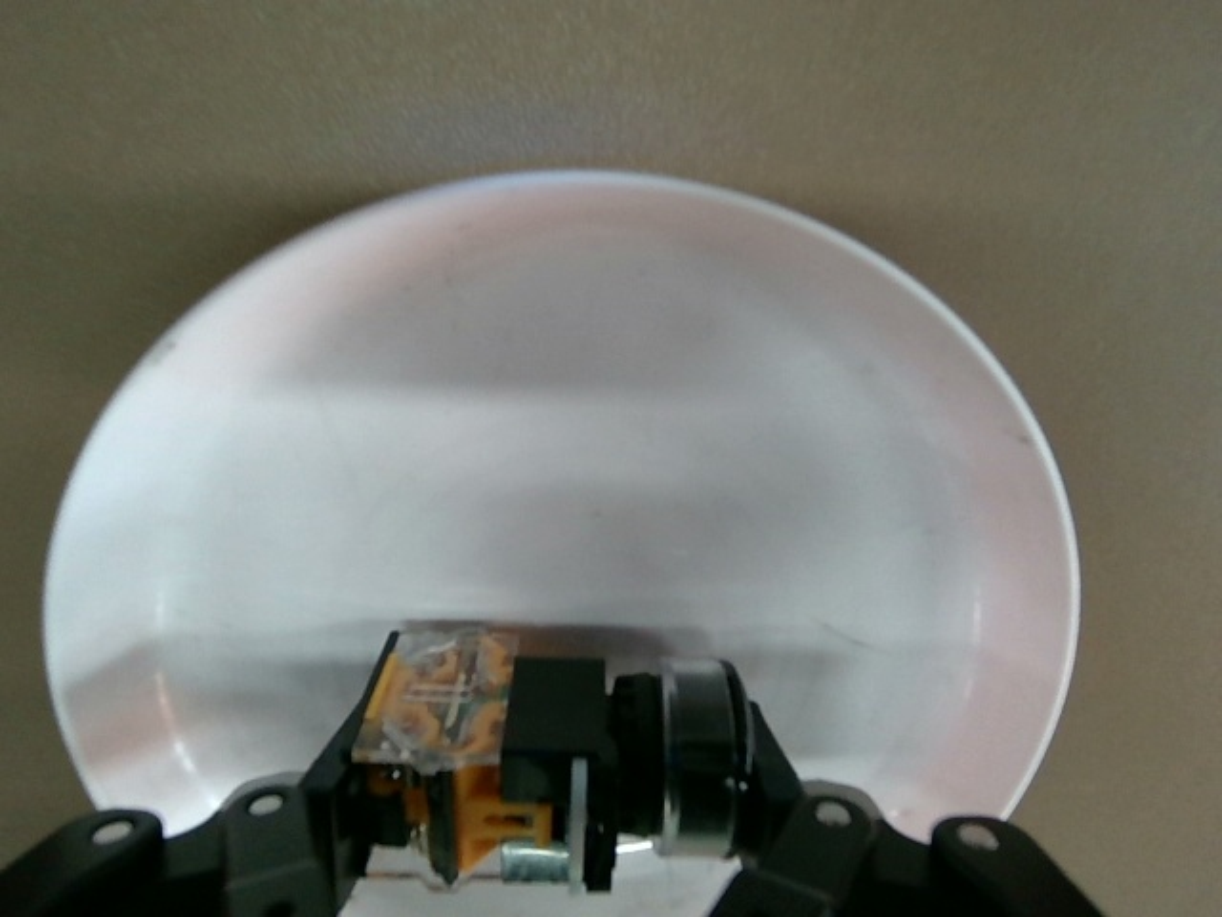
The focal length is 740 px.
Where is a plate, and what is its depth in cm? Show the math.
Position in the image: (642, 419)
Endpoints: (66, 499), (1066, 504)
Apparent size = sqrt((1066 - 66)^2 + (504 - 499)^2) = 1000 px
Actual size: about 16.6 cm
Depth = focal length * actual size / apparent size = 740 * 16.6 / 1000 = 12.3 cm
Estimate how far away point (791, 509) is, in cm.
14.3
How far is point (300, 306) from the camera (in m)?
0.119
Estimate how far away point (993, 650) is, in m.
0.147
